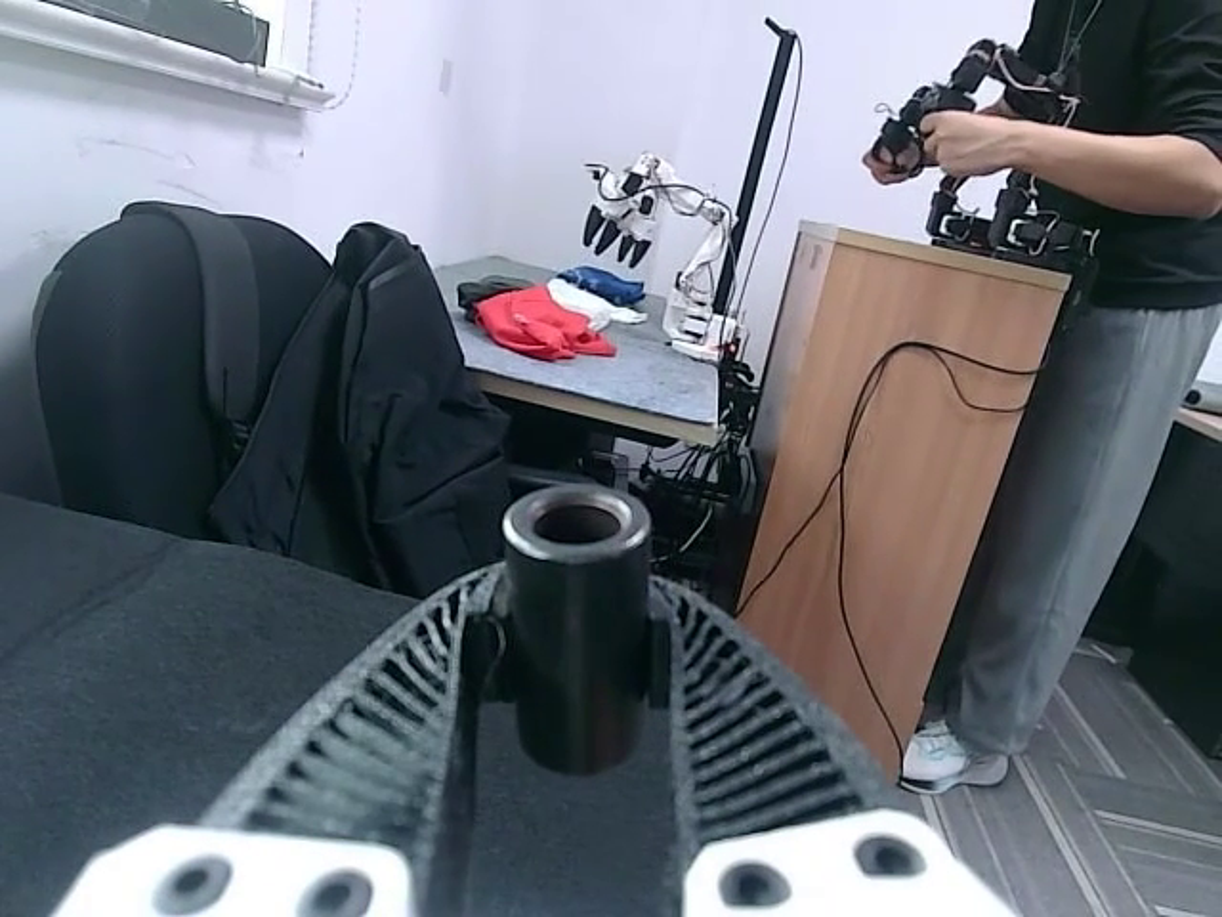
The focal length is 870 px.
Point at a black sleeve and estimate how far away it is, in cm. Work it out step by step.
Location: (577, 640)
Endpoints: (510, 629), (648, 629)
Size in pixels = 648 - 510 = 138 px
Real size ≈ 1.9 cm
Depth = focal length * real size / size in pixels = 870 * 1.9 / 138 = 12.0 cm
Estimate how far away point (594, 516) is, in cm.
12.7
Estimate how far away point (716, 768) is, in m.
0.092
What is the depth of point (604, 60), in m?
2.071
